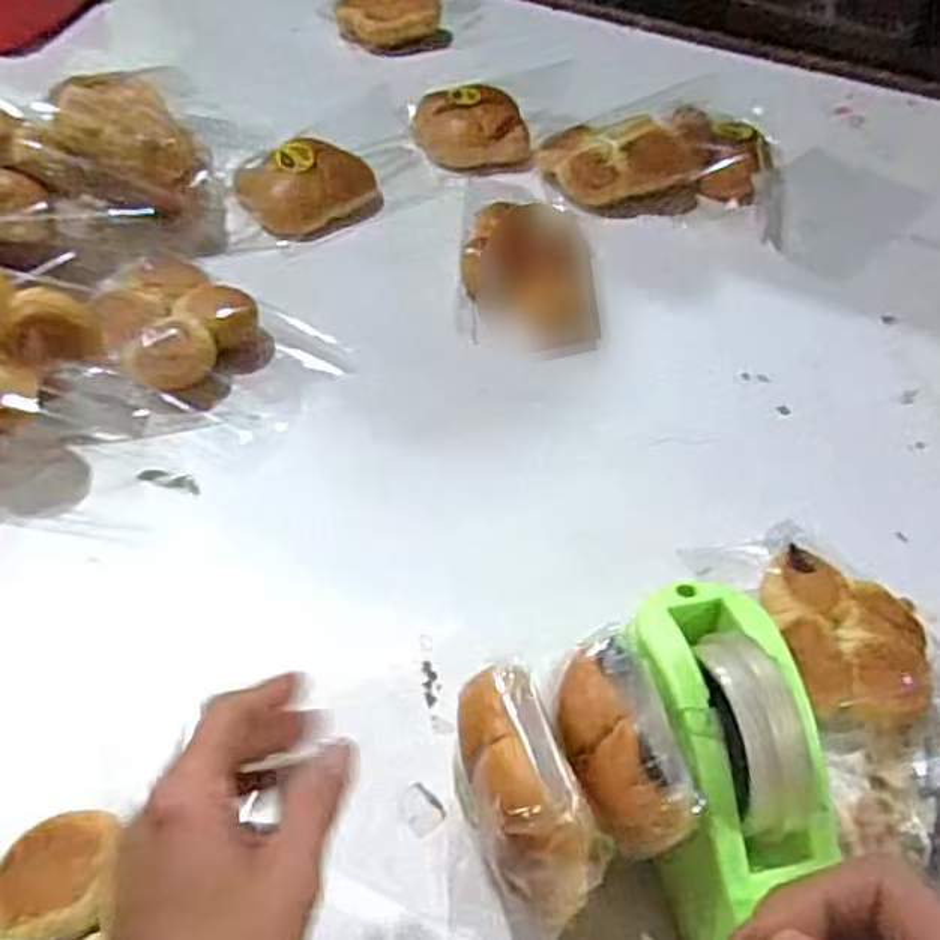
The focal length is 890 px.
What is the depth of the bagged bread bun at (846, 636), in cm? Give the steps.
Endpoints: (794, 543), (886, 732)
Actual span ~ 13.0 cm
Span in pixels = sqrt((886 - 794)**2 + (732 - 543)**2) = 210 px
Depth = focal length * actual span / span in pixels = 890 * 13.0 / 210 = 55.1 cm
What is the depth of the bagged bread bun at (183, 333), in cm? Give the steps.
Endpoints: (127, 268), (226, 394)
Actual span ~ 12.2 cm
Span in pixels = sqrt((226 - 127)**2 + (394 - 268)**2) = 160 px
Depth = focal length * actual span / span in pixels = 890 * 12.2 / 160 = 67.9 cm
